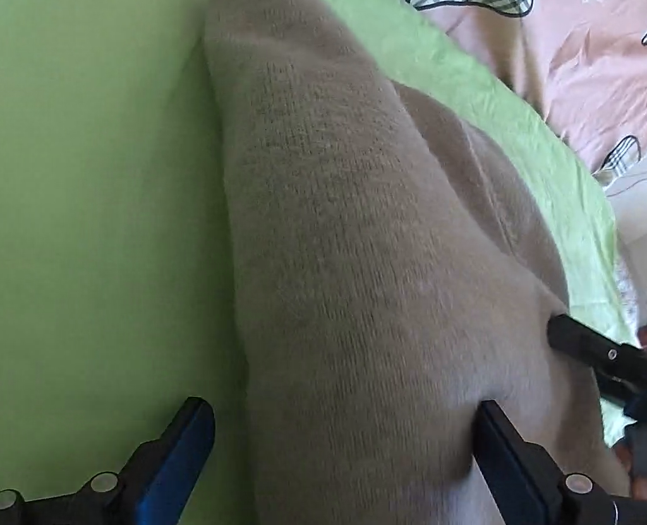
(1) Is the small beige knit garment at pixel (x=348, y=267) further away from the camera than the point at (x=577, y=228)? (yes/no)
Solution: no
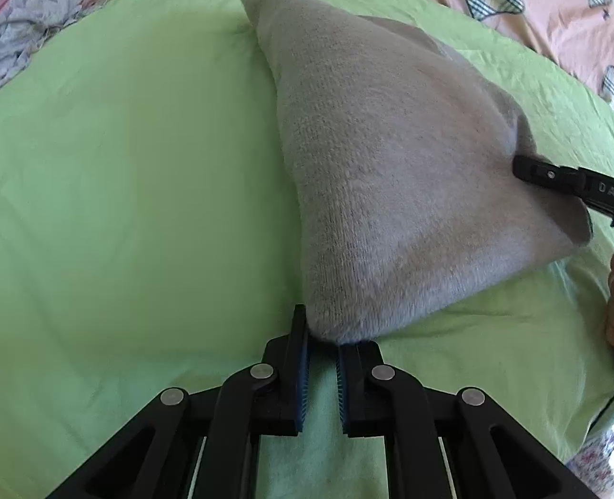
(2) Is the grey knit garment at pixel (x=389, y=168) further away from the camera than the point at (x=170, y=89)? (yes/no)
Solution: no
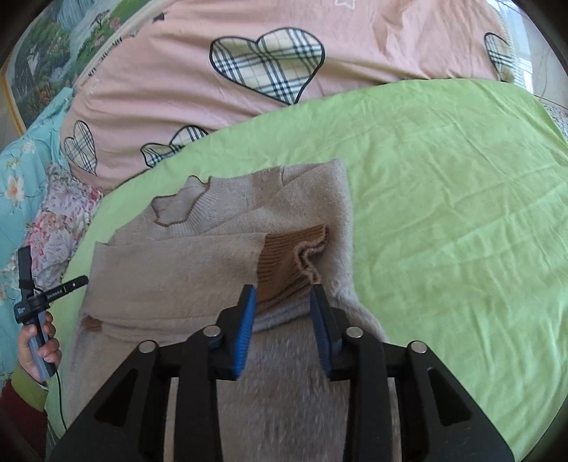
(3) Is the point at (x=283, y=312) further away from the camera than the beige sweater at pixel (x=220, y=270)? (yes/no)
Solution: no
